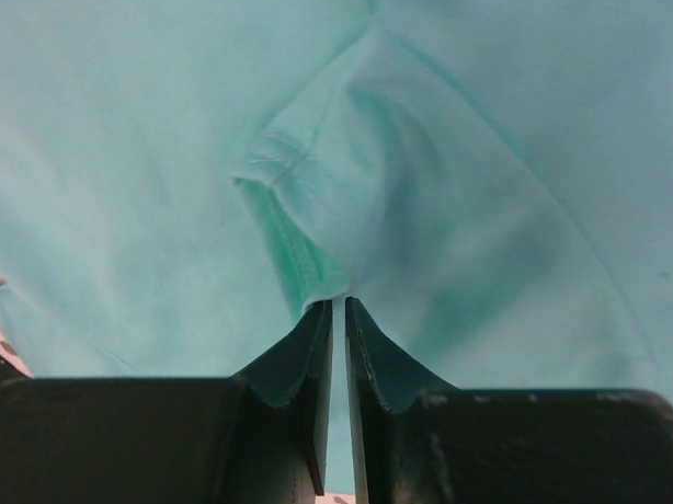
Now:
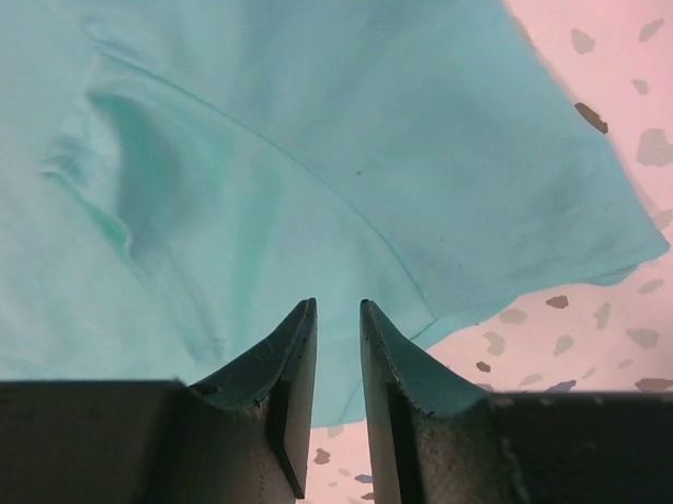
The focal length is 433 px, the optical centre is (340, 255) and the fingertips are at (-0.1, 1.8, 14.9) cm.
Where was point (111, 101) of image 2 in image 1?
[371, 101]
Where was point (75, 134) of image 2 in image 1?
[300, 134]
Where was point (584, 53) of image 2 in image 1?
out of view
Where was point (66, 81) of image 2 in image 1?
[310, 59]
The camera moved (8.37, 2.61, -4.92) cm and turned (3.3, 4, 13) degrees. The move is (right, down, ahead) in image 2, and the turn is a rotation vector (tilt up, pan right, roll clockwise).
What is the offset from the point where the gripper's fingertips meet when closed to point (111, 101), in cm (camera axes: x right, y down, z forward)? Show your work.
Same point in image 1: (371, 101)
Lens distortion: small
Without the rotation = (371, 101) rotated by (-3.3, -4, -13) degrees = (309, 129)
Shift in x = 309 - 111 = 198 px
Pixels from centre = 309 - 340 = -31 px
Depth = (focal length * move right - pixels from centre * move ahead) / shift = (433 * 8.37 - (-31) * (-4.92)) / 198 = (3624.21 - 152.52) / 198 = 3471.69 / 198 = 17.5 cm
Right of the camera ≈ -9.4 cm
Down from the camera ≈ -6.3 cm
From the fingertips = (right, down, depth) - fingertips = (-9.4, -6.3, 17.5) - (-0.1, 1.8, 14.9) = (-9.3, -8.1, 2.6) cm
Would the fingertips close on that exact spot? no
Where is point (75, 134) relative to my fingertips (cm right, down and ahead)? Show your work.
Same point in image 1: (300, 134)
Lens distortion: small
Without the rotation = (300, 134) rotated by (-3.3, -4, -13) degrees = (247, 175)
Shift in x = 247 - 75 = 172 px
Pixels from centre = 247 - 340 = -93 px
Depth = (focal length * move right - pixels from centre * move ahead) / shift = (433 * 8.37 - (-93) * (-4.92)) / 172 = (3624.21 - 457.56) / 172 = 3166.65 / 172 = 18.4 cm
Right of the camera ≈ -11.5 cm
Down from the camera ≈ -5.2 cm
From the fingertips = (right, down, depth) - fingertips = (-11.5, -5.2, 18.4) - (-0.1, 1.8, 14.9) = (-11.4, -7.0, 3.5) cm
Would the fingertips close on that exact spot? no
